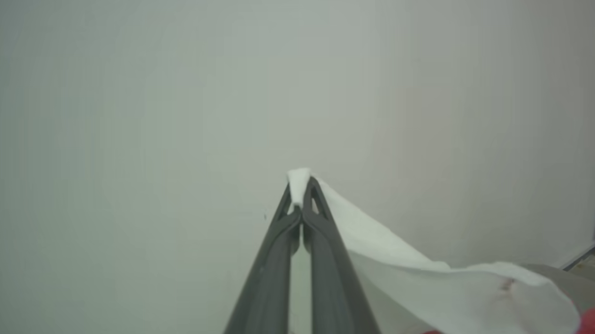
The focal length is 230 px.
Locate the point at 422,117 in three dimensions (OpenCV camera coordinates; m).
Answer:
(0.291, -0.116, 0.538)

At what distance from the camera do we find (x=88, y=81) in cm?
35.5

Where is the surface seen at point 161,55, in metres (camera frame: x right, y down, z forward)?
(-0.226, -0.185, 0.385)

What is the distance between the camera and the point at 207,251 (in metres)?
0.41

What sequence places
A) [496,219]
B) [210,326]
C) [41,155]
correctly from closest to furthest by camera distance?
[41,155] < [210,326] < [496,219]

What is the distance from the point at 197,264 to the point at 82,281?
17.8cm

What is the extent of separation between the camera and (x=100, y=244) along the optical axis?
14.11 inches

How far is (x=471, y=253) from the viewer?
65.0 cm

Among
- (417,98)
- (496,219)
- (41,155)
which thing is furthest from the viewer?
(496,219)

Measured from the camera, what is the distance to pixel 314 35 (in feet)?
1.49

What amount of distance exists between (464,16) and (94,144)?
2.621ft

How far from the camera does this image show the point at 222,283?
0.42 metres

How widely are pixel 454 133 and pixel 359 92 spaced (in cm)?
27.6

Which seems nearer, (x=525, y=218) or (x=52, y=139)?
(x=52, y=139)

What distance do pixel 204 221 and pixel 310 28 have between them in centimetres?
41.2

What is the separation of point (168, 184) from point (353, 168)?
359mm

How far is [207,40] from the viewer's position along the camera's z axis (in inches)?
15.99

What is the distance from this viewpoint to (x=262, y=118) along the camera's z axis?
443 millimetres

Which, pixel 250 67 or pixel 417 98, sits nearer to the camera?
pixel 250 67

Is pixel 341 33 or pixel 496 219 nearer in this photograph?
pixel 341 33

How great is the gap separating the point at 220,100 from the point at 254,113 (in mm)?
64

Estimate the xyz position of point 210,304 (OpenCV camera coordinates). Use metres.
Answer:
(-0.163, 0.259, 0.420)

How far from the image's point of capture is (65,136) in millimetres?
350
